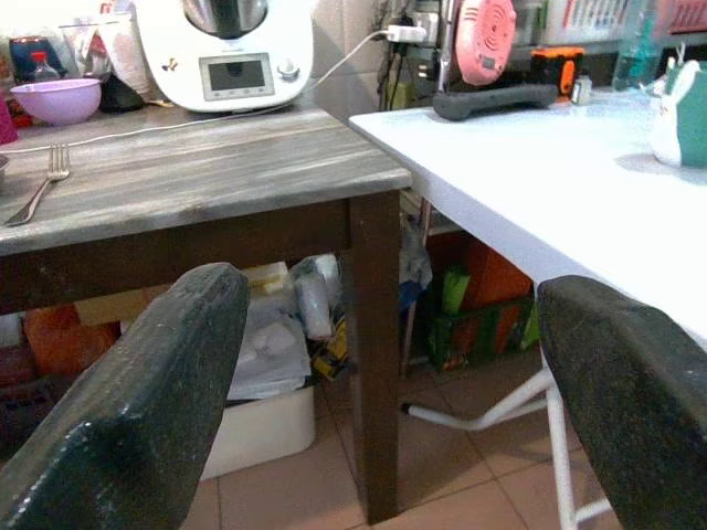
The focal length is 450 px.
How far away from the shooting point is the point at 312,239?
52.5 centimetres

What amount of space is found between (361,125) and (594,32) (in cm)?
50.9

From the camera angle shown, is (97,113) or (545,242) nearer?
(545,242)

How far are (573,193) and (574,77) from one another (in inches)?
17.89

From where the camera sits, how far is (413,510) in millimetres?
885

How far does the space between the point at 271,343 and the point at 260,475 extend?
0.297 m

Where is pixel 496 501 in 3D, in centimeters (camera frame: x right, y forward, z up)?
(28.8, 89.2, -49.1)

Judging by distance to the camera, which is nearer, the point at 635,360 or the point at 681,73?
the point at 635,360

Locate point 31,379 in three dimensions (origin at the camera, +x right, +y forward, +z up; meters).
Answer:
(-0.719, 0.998, -0.274)

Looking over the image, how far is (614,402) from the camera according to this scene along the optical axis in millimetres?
72

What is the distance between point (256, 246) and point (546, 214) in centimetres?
30.1

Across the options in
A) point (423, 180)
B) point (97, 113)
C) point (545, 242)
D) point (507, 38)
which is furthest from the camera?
point (97, 113)

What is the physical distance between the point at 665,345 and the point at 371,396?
65.5 cm

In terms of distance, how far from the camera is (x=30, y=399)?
1006 millimetres

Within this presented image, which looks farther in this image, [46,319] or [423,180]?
[46,319]

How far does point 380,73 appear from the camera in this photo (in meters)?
1.088

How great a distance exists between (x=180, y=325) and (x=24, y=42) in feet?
3.456

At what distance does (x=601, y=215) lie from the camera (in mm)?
378

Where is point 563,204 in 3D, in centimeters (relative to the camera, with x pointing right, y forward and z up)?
(19.0, 40.2, 4.7)

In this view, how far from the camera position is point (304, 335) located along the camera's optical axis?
3.272 feet

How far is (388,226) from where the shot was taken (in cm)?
53.5

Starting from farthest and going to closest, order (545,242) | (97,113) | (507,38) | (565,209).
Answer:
1. (97,113)
2. (507,38)
3. (565,209)
4. (545,242)

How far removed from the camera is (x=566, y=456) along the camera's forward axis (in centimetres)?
72.8
